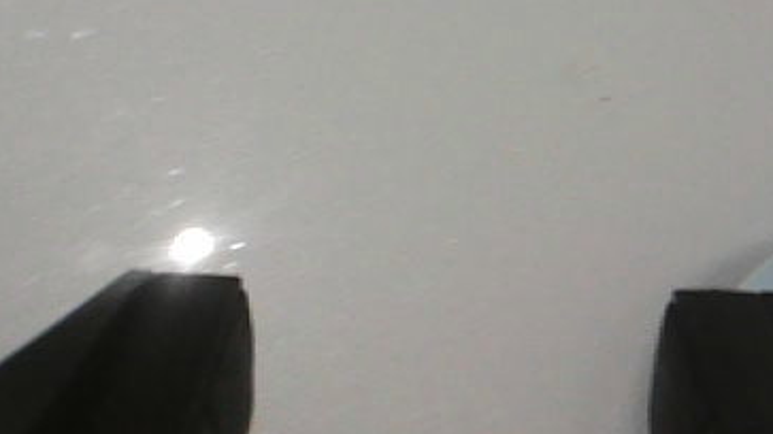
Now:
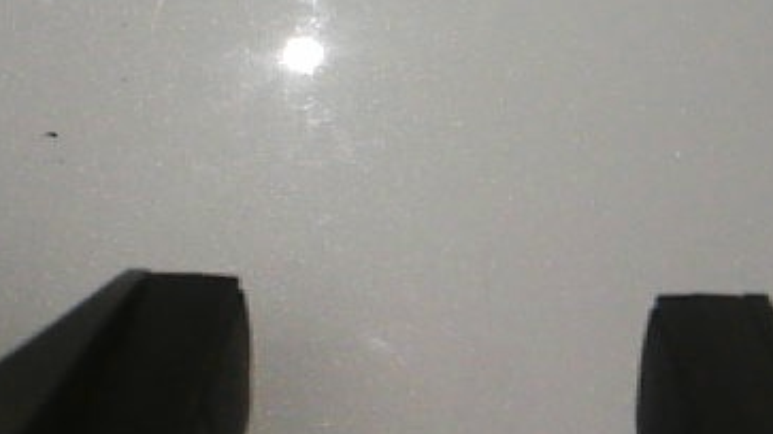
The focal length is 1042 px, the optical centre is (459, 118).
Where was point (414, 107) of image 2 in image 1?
out of view
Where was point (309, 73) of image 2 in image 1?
out of view
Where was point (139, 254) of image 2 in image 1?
out of view
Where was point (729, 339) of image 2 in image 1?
on the gripper
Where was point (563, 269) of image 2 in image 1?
out of view
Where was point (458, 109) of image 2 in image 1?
out of view
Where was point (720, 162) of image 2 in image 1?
out of view
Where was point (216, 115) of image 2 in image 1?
out of view
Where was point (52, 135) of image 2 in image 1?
out of view
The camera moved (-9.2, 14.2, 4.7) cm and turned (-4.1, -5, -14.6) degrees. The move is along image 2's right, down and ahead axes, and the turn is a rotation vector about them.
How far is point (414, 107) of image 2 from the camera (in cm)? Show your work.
Match in image 1: out of view, so can't triangulate
Depth ~ 28.3 cm
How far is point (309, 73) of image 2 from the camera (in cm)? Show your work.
Match in image 1: out of view, so can't triangulate
Depth ~ 28.7 cm
